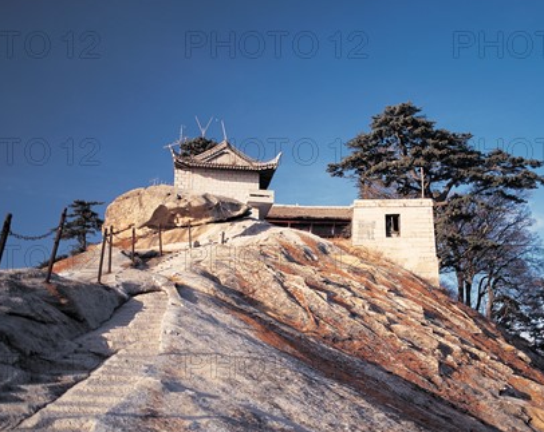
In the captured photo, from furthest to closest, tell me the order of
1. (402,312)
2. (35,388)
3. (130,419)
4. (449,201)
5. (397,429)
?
1. (449,201)
2. (402,312)
3. (397,429)
4. (35,388)
5. (130,419)

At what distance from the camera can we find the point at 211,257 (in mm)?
14943

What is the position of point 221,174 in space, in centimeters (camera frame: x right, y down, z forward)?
(-315, -261, 2970)

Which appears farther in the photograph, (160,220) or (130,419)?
(160,220)

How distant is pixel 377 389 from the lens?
27.1 ft

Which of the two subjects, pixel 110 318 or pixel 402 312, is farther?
pixel 402 312

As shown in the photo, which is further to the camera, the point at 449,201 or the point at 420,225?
the point at 449,201

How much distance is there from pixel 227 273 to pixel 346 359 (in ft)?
16.9

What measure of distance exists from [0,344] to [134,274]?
22.7 ft

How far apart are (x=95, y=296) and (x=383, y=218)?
14938 mm

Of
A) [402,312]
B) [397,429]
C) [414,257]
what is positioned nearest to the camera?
[397,429]

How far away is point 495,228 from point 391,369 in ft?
63.7

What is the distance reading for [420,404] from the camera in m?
8.37

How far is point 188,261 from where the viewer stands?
15.1 m

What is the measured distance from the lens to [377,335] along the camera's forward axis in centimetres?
1151

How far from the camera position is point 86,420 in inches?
169

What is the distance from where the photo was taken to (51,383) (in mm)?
5420

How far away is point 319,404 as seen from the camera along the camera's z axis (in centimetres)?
628

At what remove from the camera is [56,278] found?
951cm

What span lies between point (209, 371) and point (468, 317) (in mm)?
12734

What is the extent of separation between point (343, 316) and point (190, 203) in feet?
41.6

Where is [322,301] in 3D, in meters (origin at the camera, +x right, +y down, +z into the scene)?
(1.43, 2.42, 12.44)

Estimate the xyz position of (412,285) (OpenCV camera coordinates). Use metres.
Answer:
(5.41, 2.70, 16.80)
